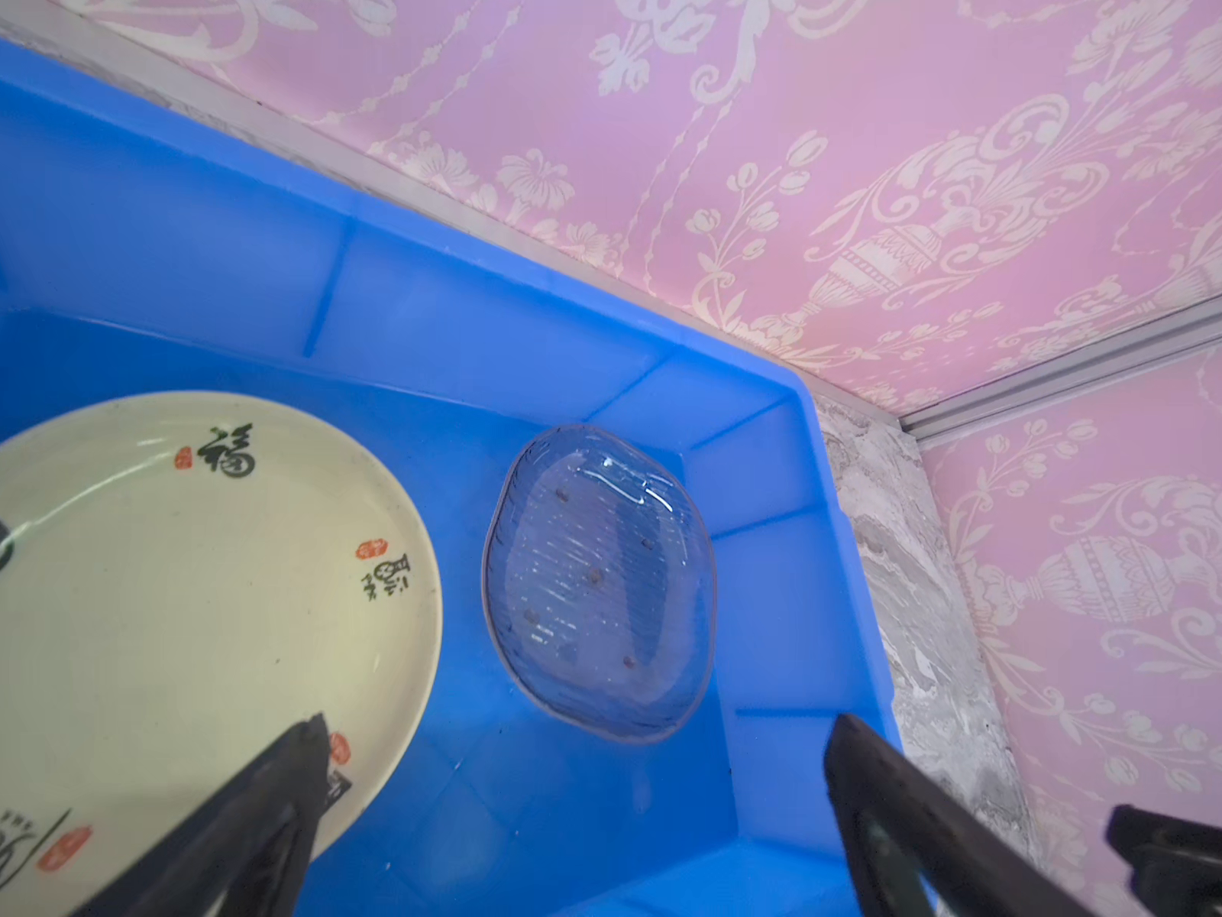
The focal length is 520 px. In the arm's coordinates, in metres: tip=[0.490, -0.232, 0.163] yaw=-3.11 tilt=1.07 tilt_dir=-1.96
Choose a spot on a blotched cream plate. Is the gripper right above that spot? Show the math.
Blotched cream plate: at (163, 581)
Going straight down, the gripper lands at: (372, 732)
Error right in the picture ≈ -0.074 m
Error up in the picture ≈ 0.043 m
Picture right, in the arm's axes = (cos(yaw), sin(yaw)) = (cos(-3.11), sin(-3.11)) = (-1.000, -0.032)
Picture up, in the arm's axes = (-sin(yaw), cos(yaw)) = (0.032, -1.000)
Move = error right * picture right + error up * picture up = -0.074 * (-1.000, -0.032) + 0.043 * (0.032, -1.000) = (0.075, -0.041) m
Goal = tip + move = (0.490, -0.232) + (0.075, -0.041) = (0.565, -0.273) m
Distance to move = sqrt(0.075^2 + (-0.041)^2) = 0.085 m
Lined up (within 0.02 m)? 0.085 >= 0.02, so no
